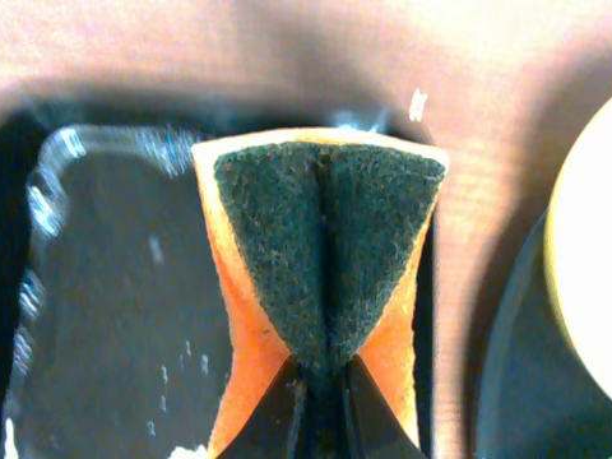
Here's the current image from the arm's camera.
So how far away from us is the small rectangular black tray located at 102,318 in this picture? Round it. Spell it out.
twenty centimetres

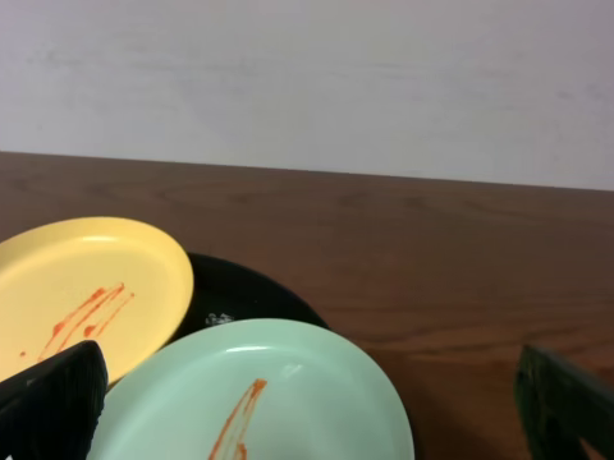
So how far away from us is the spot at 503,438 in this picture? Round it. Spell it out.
twenty-six centimetres

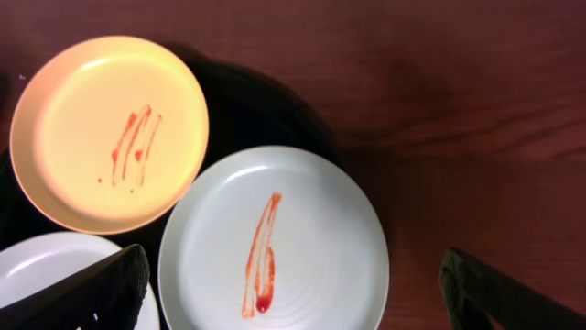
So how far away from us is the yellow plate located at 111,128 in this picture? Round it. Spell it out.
twenty-nine centimetres

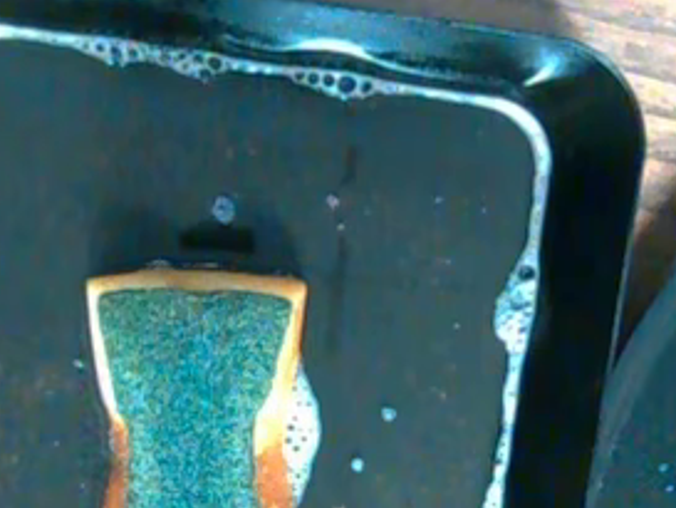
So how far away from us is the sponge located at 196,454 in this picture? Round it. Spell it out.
nineteen centimetres

